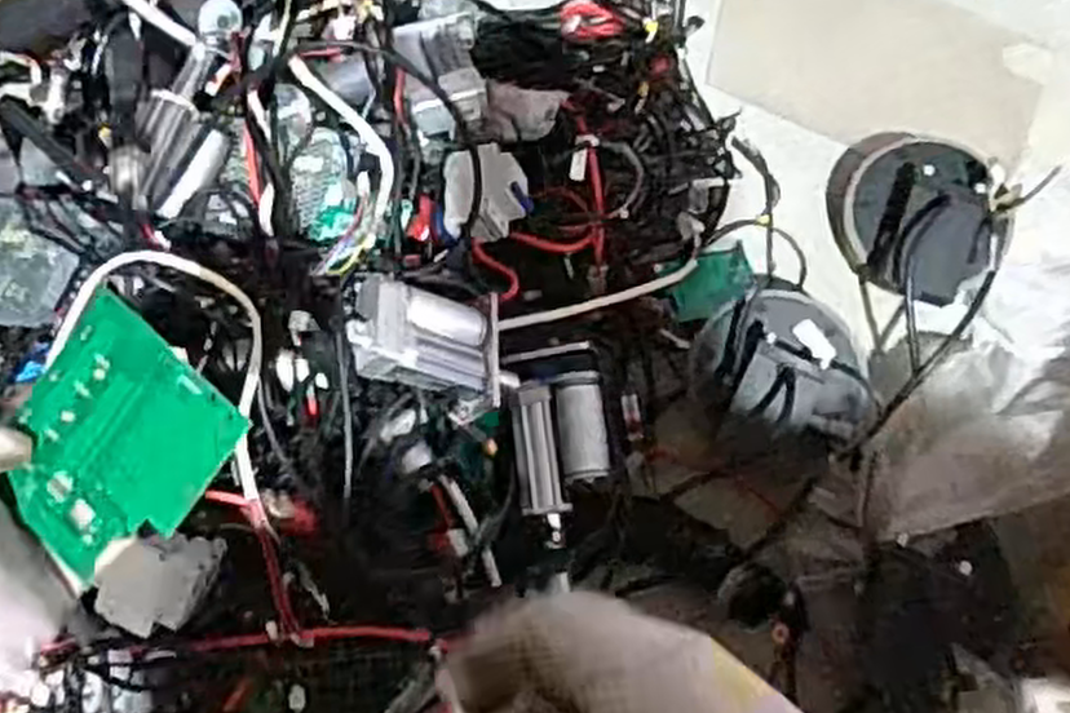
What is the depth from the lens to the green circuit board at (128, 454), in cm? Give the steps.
Opposite edges: (189, 363), (28, 530)
True size across the line of sight ≈ 10.1 cm
Apparent size = √((189 - 28)² + (530 - 363)²) = 232 px
Focal length ≈ 1030 px
Distance = focal length · true size / apparent size = 1030 · 10.1 / 232 = 44.8 cm
